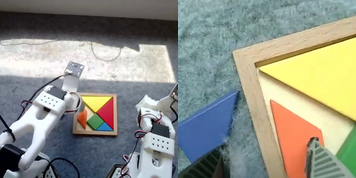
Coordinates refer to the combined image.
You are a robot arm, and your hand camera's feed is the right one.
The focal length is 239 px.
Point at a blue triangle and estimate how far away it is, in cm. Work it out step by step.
Position in the image: (206, 127)
Opposite edges: (178, 146), (233, 114)
Size in the image = √((233 - 178)² + (146 - 114)²) = 64 px
True size ≈ 3.7 cm
Depth = focal length × true size / size in the image = 239 × 3.7 / 64 = 13.8 cm
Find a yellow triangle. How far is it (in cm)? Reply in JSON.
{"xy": [344, 74], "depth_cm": 13.3}
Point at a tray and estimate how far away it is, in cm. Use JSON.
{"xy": [246, 88], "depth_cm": 13.4}
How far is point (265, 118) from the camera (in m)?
0.14
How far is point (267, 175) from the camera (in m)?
0.15
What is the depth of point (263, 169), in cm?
15.2
